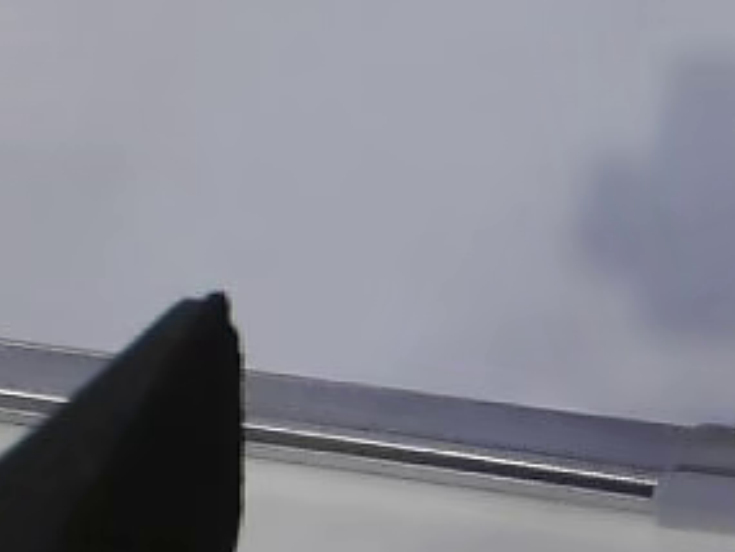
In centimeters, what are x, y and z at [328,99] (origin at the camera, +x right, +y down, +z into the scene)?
(-1.0, -4.6, 33.2)

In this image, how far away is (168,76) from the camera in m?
0.345

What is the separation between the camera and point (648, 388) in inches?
11.19

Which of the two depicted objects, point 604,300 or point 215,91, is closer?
point 604,300

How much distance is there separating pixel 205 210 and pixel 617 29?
115 mm

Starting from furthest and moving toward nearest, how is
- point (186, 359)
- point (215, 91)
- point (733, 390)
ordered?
1. point (215, 91)
2. point (733, 390)
3. point (186, 359)

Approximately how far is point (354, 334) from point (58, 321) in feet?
0.242

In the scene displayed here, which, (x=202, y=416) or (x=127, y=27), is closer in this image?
(x=202, y=416)

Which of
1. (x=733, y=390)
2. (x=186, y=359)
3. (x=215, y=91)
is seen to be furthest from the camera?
(x=215, y=91)

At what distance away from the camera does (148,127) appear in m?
0.340

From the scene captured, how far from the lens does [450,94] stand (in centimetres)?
32.4

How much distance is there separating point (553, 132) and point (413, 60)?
0.044 m

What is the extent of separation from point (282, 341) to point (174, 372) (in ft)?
0.674

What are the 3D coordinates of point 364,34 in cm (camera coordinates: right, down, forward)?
(-0.1, -6.4, 33.6)

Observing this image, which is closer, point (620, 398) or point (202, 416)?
point (202, 416)

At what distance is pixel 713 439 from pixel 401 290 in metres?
0.082

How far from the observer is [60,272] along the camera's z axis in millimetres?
330

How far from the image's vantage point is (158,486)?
0.103 metres

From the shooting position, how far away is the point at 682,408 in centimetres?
28.0

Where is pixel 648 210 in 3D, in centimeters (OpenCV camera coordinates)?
(6.7, -1.5, 30.0)

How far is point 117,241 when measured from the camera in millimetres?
330

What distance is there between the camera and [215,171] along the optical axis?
0.331 m

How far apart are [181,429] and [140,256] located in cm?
22.4
